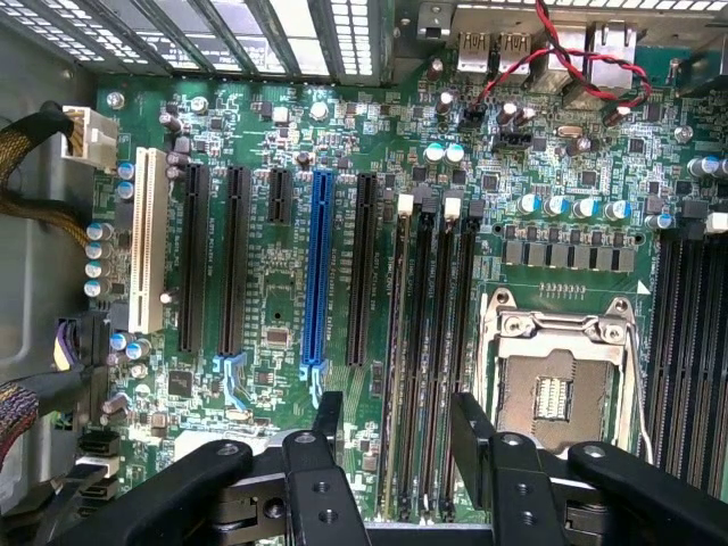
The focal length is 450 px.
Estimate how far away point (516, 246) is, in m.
0.21
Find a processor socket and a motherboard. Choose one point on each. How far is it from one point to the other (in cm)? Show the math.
Processor socket: at (562, 375), depth: about 21.3 cm
Motherboard: at (395, 250), depth: about 21.3 cm
Difference in the image plane: about 10.0 cm
Depth difference = 21.3 - 21.3 = 0.0 cm
Total distance = sqrt(difference in the image plane^2 + depth difference^2) = sqrt(10.0^2 + 0.0^2) = 10.0 cm
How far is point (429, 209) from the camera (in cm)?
19.5
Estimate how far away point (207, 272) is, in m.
0.22
